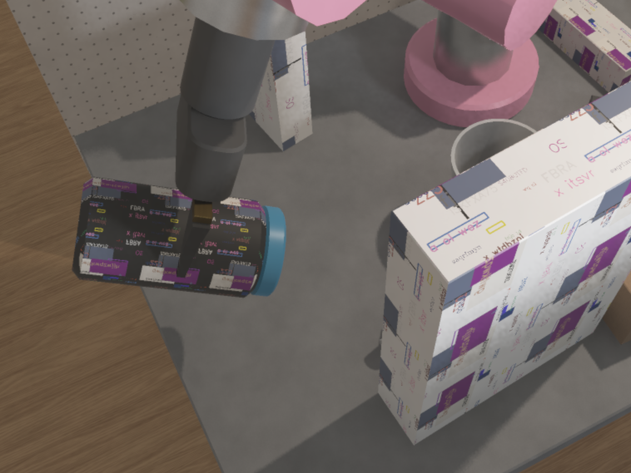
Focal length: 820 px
(1) If I'm looking through this camera, how far away is the jar at (153, 236)?
Solution: 567 mm from the camera.
(2) Is point (388, 363) further away from the camera than point (517, 259)? (Y/N)
Solution: Y.
(3) Given point (441, 116) and the box at (513, 260), return the one farther from the camera.
Solution: Point (441, 116) is further away.
(4) Say whether point (141, 53) sits closer to the lens than point (186, 204) does. (Y/N)
Solution: N.
(5) Point (588, 301) is how far from the camera?
Solution: I'd estimate 626 mm.
